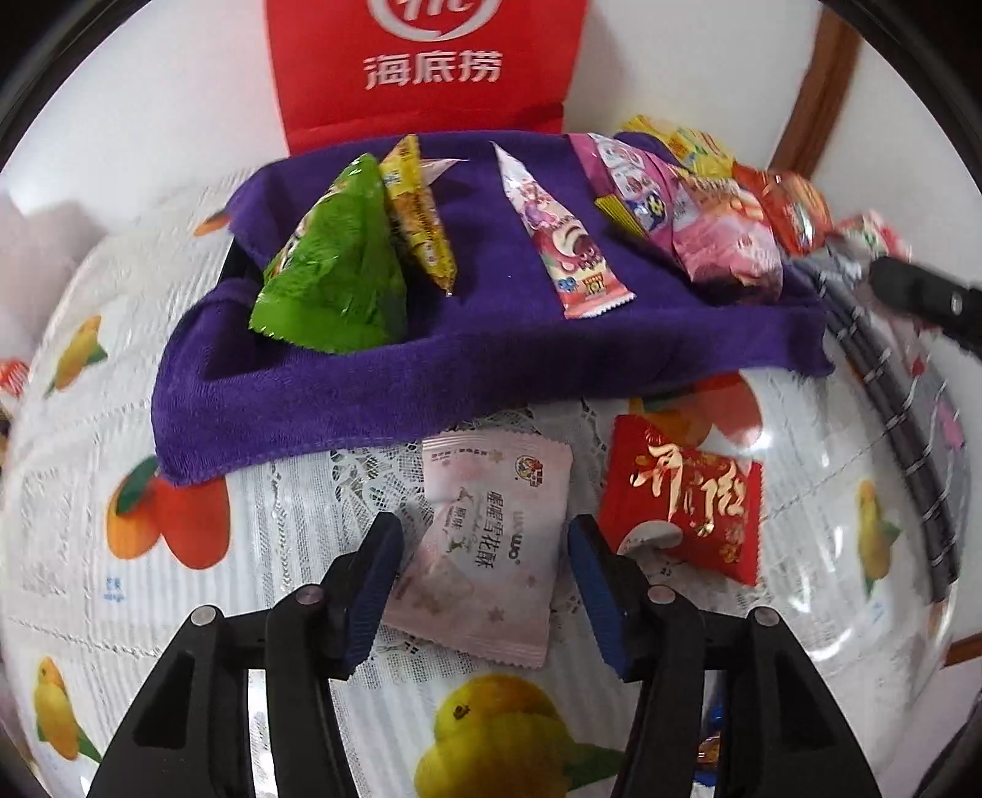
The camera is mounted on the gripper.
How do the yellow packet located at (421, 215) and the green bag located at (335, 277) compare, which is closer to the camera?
the green bag

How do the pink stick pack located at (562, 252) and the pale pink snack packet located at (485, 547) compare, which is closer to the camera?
the pale pink snack packet

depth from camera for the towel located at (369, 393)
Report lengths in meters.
The depth is 0.114 meters.

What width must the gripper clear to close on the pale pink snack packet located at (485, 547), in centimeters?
About 4.6 centimeters across.

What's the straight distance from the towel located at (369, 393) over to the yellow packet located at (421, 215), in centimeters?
Best guess: 7.9 centimeters.

